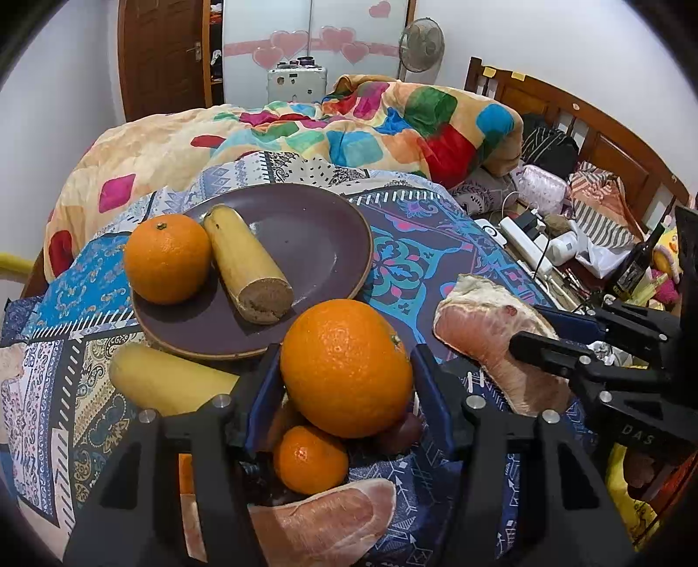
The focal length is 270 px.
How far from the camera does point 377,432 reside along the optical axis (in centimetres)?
9.9

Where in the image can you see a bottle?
(639, 261)

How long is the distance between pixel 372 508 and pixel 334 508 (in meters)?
0.015

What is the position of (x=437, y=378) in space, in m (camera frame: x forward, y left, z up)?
(0.089, -0.031, -0.035)

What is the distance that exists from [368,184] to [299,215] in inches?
4.01

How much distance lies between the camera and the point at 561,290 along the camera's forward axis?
0.479 meters

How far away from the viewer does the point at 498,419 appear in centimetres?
6.3

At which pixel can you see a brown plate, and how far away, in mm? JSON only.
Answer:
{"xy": [314, 244], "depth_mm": 214}

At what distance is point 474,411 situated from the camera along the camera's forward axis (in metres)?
0.068

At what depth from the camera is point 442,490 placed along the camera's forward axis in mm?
98

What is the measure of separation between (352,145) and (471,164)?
27.3 cm

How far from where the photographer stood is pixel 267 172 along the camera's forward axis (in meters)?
0.366

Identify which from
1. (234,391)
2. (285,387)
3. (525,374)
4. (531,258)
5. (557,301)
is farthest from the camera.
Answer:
(531,258)

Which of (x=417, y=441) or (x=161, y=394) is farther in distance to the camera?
(x=417, y=441)

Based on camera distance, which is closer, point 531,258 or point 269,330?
point 269,330

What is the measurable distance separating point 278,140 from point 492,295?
1.735 ft

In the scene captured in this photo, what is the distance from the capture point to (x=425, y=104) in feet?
1.864

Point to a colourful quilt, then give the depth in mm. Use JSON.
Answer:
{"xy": [384, 117], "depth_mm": 677}

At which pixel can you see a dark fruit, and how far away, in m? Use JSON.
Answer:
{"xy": [402, 432], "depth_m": 0.109}

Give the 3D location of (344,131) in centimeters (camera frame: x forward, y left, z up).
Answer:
(55.6, 1.3, 35.0)

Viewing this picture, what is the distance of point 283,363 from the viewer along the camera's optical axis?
0.100 m
